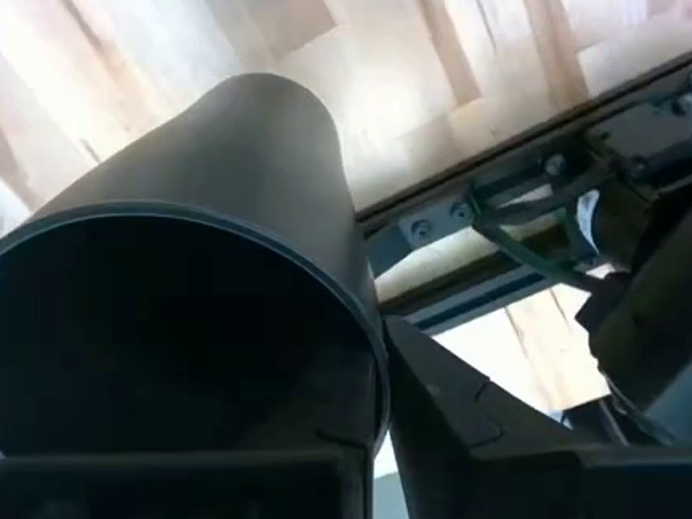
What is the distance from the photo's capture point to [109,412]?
0.121 meters

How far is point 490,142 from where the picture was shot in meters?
0.246

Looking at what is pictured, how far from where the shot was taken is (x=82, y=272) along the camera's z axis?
5.04 inches

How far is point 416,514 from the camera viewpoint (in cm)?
8.4

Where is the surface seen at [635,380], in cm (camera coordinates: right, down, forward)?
(7.6, 3.2, 13.8)

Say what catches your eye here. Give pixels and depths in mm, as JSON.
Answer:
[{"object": "dark brown-black cup", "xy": [175, 307], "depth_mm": 156}]

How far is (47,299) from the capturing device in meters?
0.115

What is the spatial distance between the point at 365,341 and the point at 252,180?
0.118 feet

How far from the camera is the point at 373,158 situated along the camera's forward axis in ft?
0.820

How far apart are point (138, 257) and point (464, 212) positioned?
0.460ft

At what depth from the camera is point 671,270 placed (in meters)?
0.136

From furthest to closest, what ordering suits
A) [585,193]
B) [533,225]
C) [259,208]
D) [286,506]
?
1. [533,225]
2. [585,193]
3. [259,208]
4. [286,506]

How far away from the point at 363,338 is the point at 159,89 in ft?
0.622

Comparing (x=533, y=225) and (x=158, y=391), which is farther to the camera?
(x=533, y=225)

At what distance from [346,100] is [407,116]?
2.9cm

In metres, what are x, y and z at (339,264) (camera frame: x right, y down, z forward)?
(-0.001, 0.001, 0.091)

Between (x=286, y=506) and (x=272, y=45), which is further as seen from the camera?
(x=272, y=45)

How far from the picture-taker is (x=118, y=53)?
22.4cm
